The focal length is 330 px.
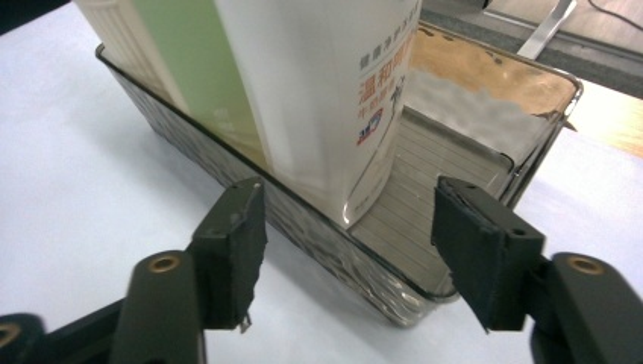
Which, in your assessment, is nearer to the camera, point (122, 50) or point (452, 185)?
point (452, 185)

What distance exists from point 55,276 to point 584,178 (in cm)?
36.6

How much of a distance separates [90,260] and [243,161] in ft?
0.472

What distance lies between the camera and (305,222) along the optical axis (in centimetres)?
16.5

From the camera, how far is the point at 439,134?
0.257m

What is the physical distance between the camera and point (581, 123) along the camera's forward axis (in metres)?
0.283

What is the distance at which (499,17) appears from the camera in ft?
4.541

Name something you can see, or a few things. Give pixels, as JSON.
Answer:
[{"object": "white bottle", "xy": [319, 84]}]

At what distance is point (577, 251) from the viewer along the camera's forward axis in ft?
0.679

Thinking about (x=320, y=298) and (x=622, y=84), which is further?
(x=622, y=84)

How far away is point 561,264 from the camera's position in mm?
65

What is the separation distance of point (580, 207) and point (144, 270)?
0.259 m

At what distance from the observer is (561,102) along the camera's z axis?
0.187 meters

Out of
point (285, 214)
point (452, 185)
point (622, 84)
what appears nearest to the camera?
point (452, 185)

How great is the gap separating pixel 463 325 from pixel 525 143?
0.128 meters

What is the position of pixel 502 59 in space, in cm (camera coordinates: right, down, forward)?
(11.1, -7.4, 19.9)

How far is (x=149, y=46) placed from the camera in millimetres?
146

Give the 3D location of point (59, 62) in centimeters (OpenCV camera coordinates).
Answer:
(-27.1, -12.3, 34.0)
